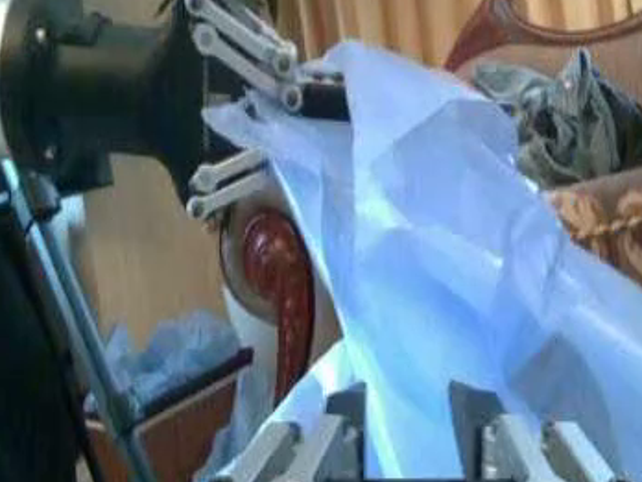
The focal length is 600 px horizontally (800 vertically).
How far does the camera sit from the surface at (439, 23)? Tell me briefly. Answer: It's roughly 8.3 feet from the lens.
For this photo, is the surface at (292, 265) or the surface at (499, 74) closer to the camera? Tell me briefly. Answer: Pretty sure it's the surface at (292, 265).
How far is the surface at (499, 74) away from the surface at (613, 216)? Tell me briefly. Answer: About 3.0 feet apart.
Tell me the distance from the viewpoint to the surface at (622, 108). Tell me briefly. Answer: I'd estimate 4.4 feet.
Okay, how far behind the surface at (613, 216) does the surface at (118, 224) sit? Tell me briefly. Answer: It's 6.2 feet deeper.
Calculate the distance from the surface at (292, 265) to the surface at (439, 23). Tell me briefly. Answer: Estimated: 5.3 feet.
How far back from the lens is the surface at (480, 56)? Tell me briefly. Answer: The depth is 5.9 feet.
